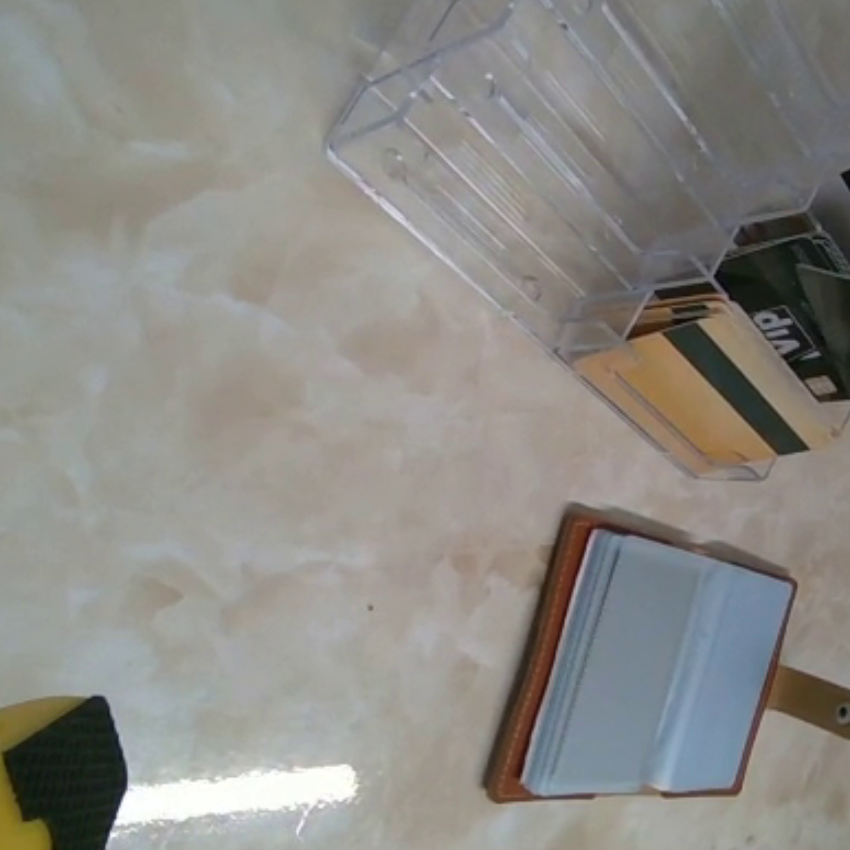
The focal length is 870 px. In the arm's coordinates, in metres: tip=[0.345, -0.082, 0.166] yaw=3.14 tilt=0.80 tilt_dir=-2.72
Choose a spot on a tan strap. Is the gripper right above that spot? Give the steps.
Tan strap: at (804, 697)
Where the gripper would land: (105, 500)
Offset right in the picture ~ 0.287 m
Offset up in the picture ~ -0.137 m
Picture right, in the arm's axes = (cos(yaw), sin(yaw)) = (cos(3.14), sin(3.14)) = (-1.000, 0.002)
Picture up, in the arm's axes = (-sin(yaw), cos(yaw)) = (-0.002, -1.000)
Move = offset right * picture right + offset up * picture up = 0.287 * (-1.000, 0.002) + (-0.137) * (-0.002, -1.000) = (-0.287, 0.138) m
New position = tip + move = (0.345, -0.082) + (-0.287, 0.138) = (0.058, 0.056) m
Distance to move = sqrt((-0.287)**2 + 0.138**2) = 0.318 m
Lined up (within 0.02 m)? 0.318 >= 0.02, so no
